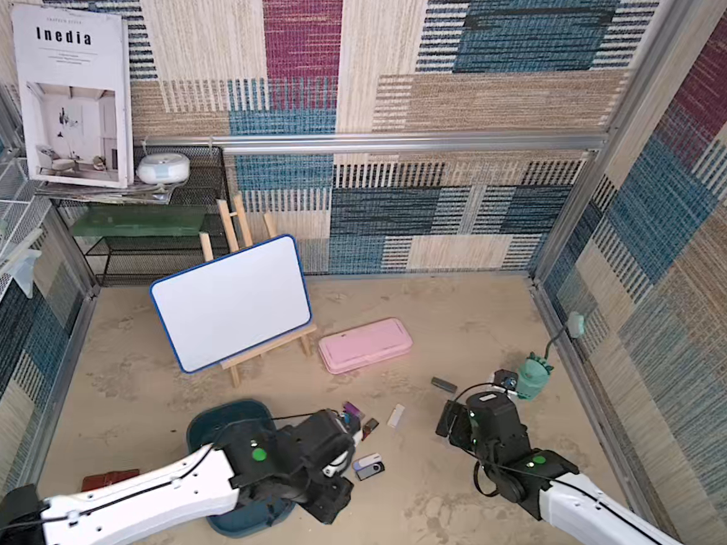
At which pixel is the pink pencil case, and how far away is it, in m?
(368, 343), 1.070 m
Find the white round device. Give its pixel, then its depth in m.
(159, 167), 0.888 m
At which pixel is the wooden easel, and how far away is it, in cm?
(232, 212), 87.2 cm
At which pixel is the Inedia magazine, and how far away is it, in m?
(76, 64), 0.772 m
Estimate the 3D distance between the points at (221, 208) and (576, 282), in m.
0.852
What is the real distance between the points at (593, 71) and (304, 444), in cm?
87.6
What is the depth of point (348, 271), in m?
1.268
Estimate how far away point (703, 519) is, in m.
0.776
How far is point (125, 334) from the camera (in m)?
1.136
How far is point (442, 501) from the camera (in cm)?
87.0
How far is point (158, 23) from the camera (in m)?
0.794
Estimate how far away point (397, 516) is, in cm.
85.4
